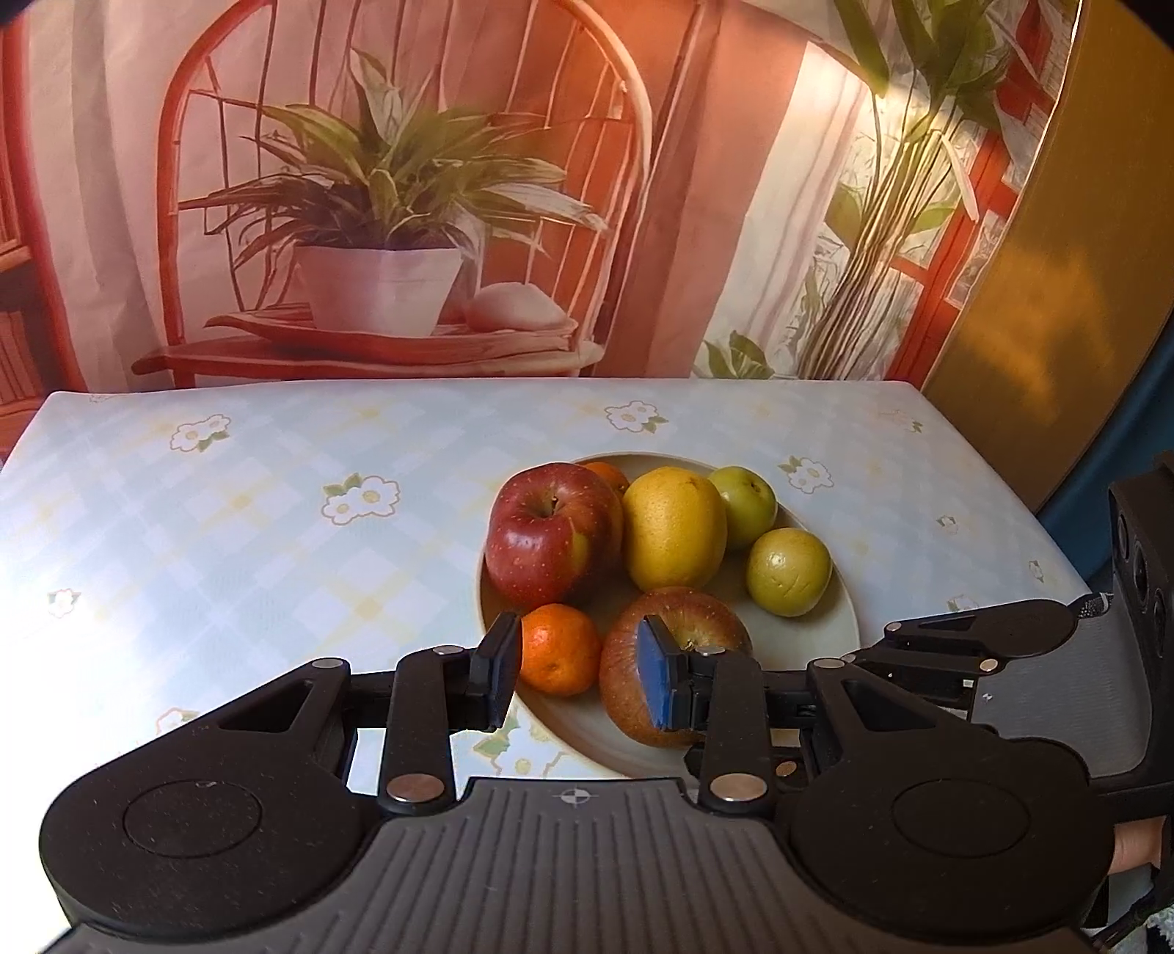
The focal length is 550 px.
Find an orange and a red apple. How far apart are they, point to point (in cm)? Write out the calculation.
Orange: at (560, 641), depth ≈ 21.5 cm
Red apple: at (556, 518), depth ≈ 23.0 cm
Difference across the image ≈ 4.8 cm
Depth difference = 23.0 - 21.5 = 1.5 cm
Straight-line distance = √(difference across the image² + depth difference²) = √(4.8² + 1.5²) = 5.0 cm
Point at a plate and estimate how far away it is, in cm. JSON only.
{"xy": [784, 643], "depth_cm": 27.2}
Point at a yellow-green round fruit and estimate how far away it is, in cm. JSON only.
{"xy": [789, 568], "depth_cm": 26.1}
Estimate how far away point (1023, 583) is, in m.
0.35
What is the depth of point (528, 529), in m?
0.23
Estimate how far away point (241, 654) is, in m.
0.21
